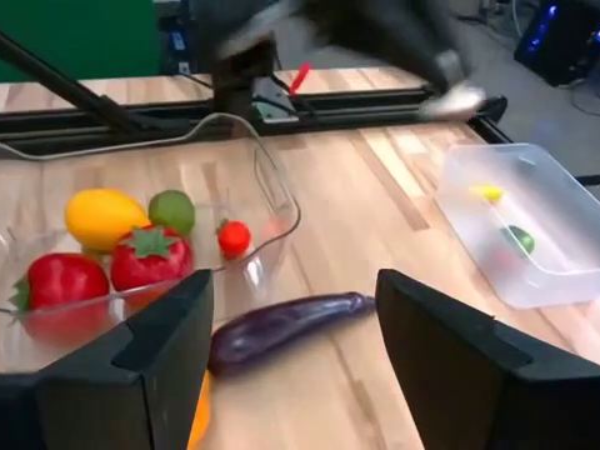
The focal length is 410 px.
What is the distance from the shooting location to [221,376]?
30.4 cm

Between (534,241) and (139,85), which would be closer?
(534,241)

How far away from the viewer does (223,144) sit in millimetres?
532

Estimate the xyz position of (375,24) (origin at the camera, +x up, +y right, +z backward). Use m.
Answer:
(0.094, 0.035, -0.192)

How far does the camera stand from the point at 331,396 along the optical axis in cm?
32.2

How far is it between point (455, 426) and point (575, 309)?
422mm

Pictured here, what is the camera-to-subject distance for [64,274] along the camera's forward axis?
282mm

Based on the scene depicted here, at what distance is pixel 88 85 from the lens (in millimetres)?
596

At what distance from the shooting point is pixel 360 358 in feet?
1.145

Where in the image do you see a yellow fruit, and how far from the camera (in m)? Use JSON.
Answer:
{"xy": [104, 218], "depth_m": 0.346}

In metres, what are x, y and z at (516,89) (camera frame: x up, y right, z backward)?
(0.891, 1.416, -2.767)

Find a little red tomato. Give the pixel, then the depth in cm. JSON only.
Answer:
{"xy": [233, 235], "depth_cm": 38.4}

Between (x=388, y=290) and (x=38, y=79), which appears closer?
(x=388, y=290)

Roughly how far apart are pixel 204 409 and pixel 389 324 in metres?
0.201

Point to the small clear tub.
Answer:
(569, 231)

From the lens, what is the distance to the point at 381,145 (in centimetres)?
57.9

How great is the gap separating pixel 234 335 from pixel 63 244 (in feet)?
0.683

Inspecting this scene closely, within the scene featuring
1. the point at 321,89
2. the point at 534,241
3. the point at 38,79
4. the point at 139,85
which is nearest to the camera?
the point at 38,79

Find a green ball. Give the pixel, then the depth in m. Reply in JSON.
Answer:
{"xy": [170, 211], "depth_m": 0.375}

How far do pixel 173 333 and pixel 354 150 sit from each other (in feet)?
1.691

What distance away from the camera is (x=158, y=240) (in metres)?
0.318
